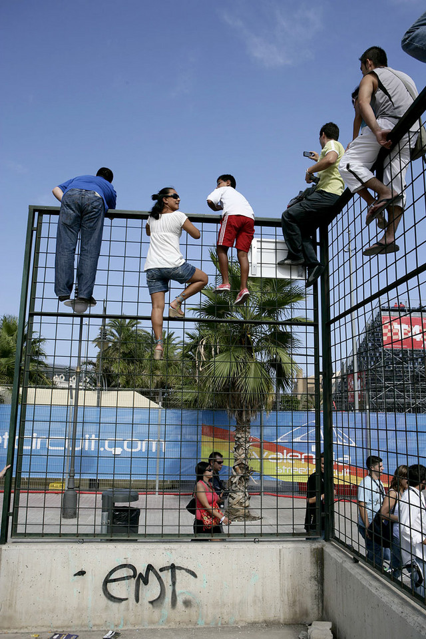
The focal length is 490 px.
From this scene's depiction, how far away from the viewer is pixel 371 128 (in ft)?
12.0

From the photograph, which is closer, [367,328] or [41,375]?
[367,328]

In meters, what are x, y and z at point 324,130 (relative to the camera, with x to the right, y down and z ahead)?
(1.20, -2.05, 5.31)

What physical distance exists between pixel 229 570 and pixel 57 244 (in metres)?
3.69

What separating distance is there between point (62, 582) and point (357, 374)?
3311 millimetres

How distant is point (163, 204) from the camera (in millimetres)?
5371

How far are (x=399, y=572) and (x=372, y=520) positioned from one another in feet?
1.49

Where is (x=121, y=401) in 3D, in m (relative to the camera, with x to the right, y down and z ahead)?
(-2.43, 2.17, 13.07)

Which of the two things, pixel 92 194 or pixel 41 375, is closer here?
pixel 92 194

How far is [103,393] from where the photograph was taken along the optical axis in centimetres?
1305

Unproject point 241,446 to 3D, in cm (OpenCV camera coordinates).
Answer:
(54, 238, 917)

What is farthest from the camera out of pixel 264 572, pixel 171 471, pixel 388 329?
pixel 171 471

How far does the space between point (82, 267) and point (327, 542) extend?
373 cm

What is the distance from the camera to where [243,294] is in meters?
5.14

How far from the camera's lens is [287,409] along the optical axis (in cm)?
586

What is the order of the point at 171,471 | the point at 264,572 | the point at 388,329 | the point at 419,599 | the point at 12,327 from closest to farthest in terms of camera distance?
the point at 419,599
the point at 388,329
the point at 264,572
the point at 171,471
the point at 12,327

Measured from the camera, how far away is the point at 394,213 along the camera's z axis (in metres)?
3.68

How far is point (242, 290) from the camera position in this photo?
16.9 ft

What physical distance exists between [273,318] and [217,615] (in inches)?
204

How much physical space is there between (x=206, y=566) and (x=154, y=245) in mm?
3245

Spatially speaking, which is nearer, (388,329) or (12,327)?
(388,329)

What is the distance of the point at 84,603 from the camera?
4.52 m

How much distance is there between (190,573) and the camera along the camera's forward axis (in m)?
4.62
